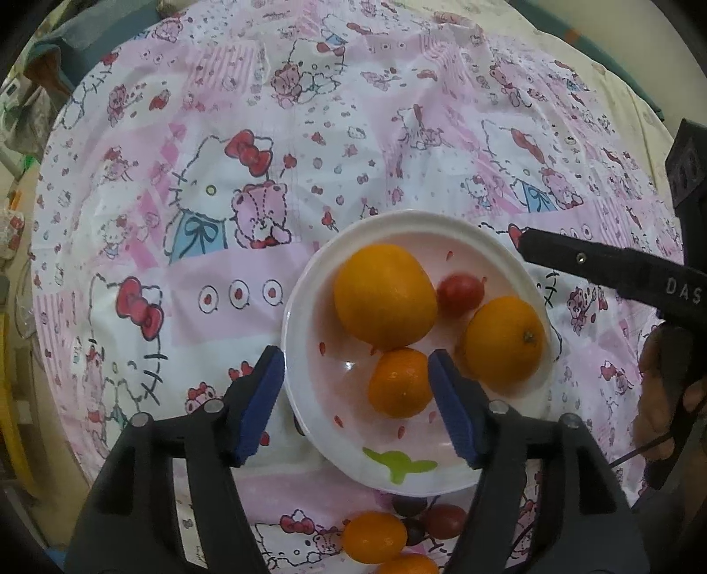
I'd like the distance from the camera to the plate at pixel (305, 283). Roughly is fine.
17 centimeters

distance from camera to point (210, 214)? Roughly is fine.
18 centimeters

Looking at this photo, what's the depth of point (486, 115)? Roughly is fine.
27 centimeters

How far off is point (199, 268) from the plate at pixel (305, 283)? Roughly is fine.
8 centimeters

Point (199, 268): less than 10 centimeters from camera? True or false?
false

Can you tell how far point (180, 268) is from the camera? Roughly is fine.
16 centimeters

